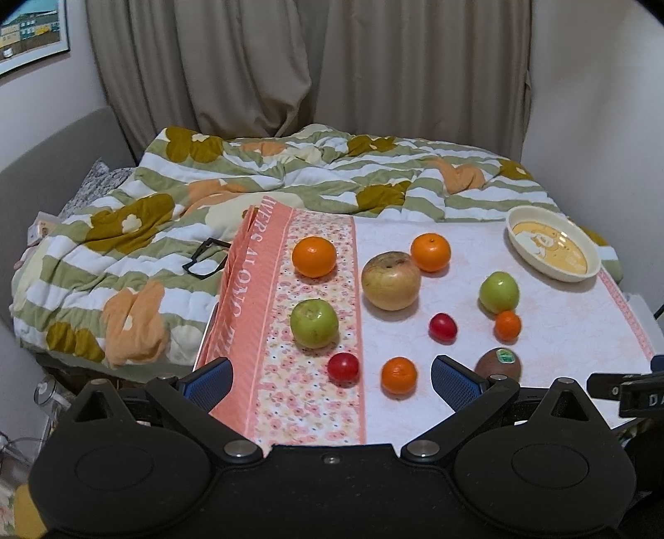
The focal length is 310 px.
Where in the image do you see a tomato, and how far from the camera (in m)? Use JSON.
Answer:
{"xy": [343, 367], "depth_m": 0.304}

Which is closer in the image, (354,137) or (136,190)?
(136,190)

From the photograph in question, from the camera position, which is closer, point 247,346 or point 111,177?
point 247,346

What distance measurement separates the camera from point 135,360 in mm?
613

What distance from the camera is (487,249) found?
0.463 metres

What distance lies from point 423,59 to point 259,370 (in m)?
1.491

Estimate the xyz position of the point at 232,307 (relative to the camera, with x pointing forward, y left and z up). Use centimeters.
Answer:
(38.1, 12.8, -2.3)

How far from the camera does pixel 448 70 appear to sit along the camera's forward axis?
1.152 m

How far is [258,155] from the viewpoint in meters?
1.068

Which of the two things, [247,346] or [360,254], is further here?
[360,254]

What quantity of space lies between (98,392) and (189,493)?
0.058 m

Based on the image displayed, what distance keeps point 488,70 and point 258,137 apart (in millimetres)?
1226

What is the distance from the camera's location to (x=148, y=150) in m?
0.956

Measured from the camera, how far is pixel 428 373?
31.7 cm

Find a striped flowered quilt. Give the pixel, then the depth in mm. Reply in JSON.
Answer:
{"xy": [166, 207], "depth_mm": 885}

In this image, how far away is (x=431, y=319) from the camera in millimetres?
348

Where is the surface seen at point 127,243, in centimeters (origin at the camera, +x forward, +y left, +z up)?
(79.3, 62.9, 14.1)

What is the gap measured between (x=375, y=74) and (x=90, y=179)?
1.394 meters

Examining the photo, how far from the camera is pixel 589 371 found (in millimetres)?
290

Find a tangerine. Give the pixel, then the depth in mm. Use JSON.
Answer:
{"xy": [399, 375], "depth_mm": 286}
